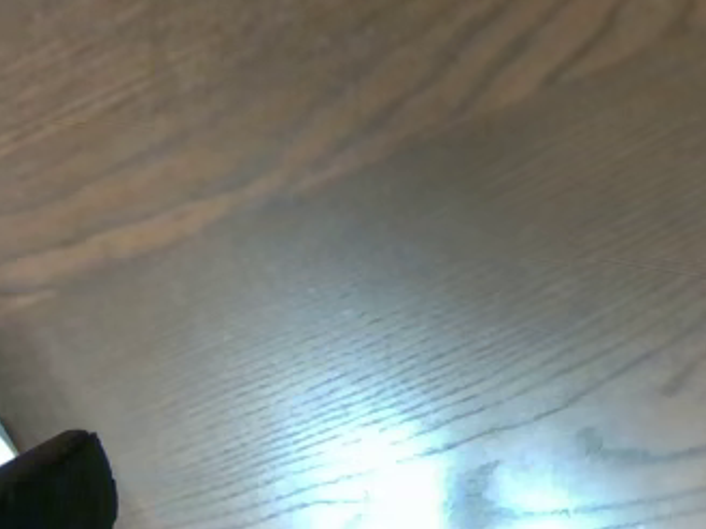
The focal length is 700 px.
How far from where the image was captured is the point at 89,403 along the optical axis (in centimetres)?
41.7

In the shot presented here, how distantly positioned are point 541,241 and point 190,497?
250 mm

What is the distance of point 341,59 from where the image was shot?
35.3 centimetres

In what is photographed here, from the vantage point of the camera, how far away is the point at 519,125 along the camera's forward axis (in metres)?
0.348

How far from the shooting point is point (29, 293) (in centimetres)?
40.6

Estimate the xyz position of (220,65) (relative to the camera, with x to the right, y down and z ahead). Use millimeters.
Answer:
(-67, -102, 363)

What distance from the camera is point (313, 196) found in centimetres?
37.1

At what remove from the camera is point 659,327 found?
361 mm

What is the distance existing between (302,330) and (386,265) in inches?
2.33

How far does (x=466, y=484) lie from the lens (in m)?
0.397

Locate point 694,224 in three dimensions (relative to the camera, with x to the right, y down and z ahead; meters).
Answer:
(0.178, -0.020, 0.346)

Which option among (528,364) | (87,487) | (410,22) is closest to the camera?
(87,487)

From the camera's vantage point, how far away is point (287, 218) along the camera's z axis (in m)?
0.376

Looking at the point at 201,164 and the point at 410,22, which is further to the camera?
the point at 201,164

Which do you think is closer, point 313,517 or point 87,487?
point 87,487

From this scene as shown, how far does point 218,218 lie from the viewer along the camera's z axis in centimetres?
38.1

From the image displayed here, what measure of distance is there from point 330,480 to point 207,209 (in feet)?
0.550

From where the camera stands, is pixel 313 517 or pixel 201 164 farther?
pixel 313 517

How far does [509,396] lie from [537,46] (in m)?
0.187

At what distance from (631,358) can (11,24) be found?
371 mm

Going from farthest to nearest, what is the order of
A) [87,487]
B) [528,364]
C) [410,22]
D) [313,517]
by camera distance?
[313,517] → [528,364] → [410,22] → [87,487]

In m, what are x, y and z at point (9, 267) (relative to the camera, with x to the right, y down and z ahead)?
(-0.187, 0.001, 0.405)

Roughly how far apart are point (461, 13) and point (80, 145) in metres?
0.211
